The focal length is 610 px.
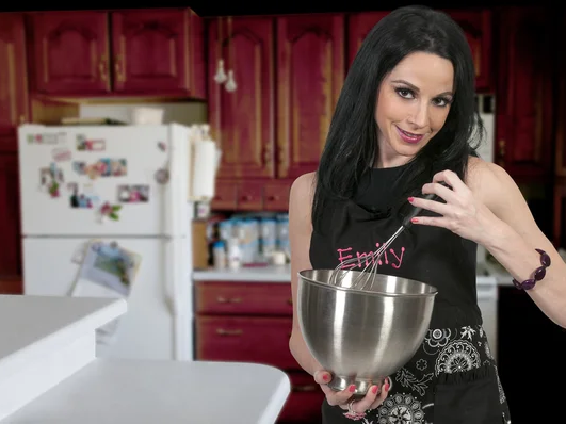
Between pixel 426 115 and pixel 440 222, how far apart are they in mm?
198

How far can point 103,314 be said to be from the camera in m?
1.17

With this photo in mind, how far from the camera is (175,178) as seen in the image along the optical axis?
8.81ft

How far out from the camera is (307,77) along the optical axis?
295cm

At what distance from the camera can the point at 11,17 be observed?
2.95 m

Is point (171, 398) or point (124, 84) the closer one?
point (171, 398)

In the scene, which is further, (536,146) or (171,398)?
(536,146)

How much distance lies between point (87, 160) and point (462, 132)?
6.89ft

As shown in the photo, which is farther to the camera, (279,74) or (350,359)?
(279,74)

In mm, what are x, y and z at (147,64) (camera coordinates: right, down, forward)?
(-649, -708, 2935)

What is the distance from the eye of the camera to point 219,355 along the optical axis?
2.88m

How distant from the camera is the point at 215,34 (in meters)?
2.98

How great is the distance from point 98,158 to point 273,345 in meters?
1.17

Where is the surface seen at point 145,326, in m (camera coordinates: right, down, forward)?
(-0.62, 0.52, 2.76)

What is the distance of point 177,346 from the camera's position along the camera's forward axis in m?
2.76

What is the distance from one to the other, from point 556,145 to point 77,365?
2395mm

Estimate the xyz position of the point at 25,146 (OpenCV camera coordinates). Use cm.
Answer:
(-117, -30, 278)

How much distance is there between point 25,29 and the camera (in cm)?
297

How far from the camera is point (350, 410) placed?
873 millimetres

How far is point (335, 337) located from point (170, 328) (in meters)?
2.07

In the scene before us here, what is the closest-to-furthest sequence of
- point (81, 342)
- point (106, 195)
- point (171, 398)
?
point (171, 398) → point (81, 342) → point (106, 195)

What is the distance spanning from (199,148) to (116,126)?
1.25ft

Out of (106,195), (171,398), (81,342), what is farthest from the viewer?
(106,195)
